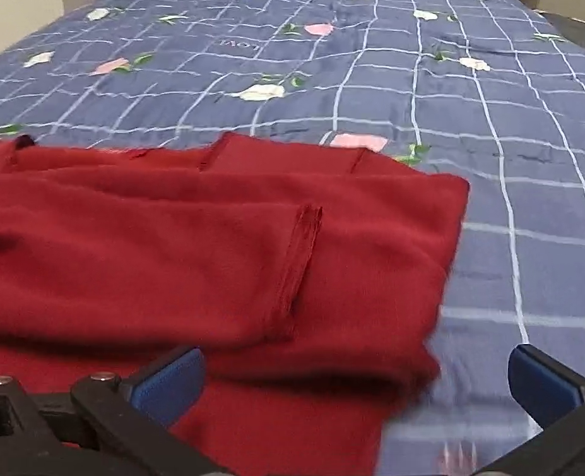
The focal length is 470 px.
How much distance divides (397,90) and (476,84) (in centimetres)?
9.5

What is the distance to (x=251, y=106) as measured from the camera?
0.422 metres

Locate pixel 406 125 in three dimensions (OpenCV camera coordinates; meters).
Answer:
(0.091, -0.092, 0.371)

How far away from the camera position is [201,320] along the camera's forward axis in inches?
7.91

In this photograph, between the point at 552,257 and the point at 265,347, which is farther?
the point at 552,257

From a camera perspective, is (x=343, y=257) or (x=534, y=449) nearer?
(x=534, y=449)

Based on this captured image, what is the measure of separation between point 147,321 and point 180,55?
1.451ft

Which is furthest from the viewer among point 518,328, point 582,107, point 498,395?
point 582,107

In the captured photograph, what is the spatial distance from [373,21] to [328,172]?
1.525 ft

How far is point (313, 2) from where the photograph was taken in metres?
0.790

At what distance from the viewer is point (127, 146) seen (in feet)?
1.231

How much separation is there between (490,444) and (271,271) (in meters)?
0.122

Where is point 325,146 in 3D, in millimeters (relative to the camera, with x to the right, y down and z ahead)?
(24, -68, 345)

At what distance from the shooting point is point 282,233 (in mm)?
235

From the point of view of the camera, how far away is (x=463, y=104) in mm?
409

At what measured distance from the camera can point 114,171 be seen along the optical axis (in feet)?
0.959

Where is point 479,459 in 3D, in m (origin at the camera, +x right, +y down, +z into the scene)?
(0.071, 0.088, 0.160)

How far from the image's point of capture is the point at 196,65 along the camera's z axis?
0.521 m

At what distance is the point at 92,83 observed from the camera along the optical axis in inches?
19.14

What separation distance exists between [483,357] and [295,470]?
0.100 m

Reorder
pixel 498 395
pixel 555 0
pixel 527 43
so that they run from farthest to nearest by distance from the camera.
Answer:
pixel 555 0
pixel 527 43
pixel 498 395

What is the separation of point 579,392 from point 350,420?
100 millimetres

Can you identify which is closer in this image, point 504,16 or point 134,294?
point 134,294
